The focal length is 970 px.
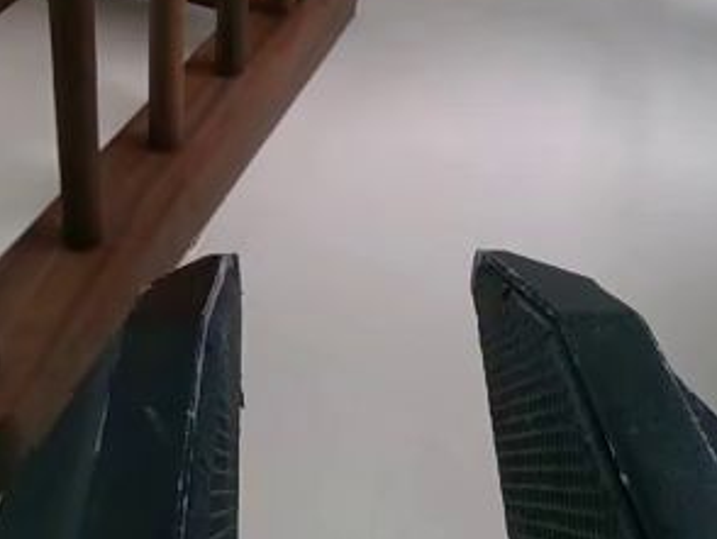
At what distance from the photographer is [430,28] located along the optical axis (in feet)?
1.043

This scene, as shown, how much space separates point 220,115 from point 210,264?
5.85 inches

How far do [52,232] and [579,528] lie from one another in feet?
0.476

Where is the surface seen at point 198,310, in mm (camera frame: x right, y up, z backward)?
(-13, -3, -81)

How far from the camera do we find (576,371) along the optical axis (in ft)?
0.245

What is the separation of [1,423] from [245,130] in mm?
106

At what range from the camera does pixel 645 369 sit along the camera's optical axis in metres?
0.075

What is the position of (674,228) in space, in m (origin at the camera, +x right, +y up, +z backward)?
(0.080, 0.011, -0.256)

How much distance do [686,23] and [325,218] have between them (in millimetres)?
180

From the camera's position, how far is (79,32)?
15.9cm

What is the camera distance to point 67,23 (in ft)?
0.515

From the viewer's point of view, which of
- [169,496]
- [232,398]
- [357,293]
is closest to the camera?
[169,496]

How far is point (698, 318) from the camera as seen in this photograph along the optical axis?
23.2 cm

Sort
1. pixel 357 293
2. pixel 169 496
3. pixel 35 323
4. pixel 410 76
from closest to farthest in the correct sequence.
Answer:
pixel 169 496
pixel 35 323
pixel 357 293
pixel 410 76

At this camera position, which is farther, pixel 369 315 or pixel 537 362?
pixel 369 315

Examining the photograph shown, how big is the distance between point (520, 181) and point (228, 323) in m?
0.183

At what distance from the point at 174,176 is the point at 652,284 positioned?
116mm

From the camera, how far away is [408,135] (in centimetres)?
27.0

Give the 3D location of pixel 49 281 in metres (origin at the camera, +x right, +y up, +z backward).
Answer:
(-0.059, -0.002, -0.182)

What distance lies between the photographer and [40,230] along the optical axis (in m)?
0.192

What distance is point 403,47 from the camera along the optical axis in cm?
30.6

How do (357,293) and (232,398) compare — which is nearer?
(232,398)

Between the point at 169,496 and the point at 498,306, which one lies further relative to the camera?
the point at 498,306
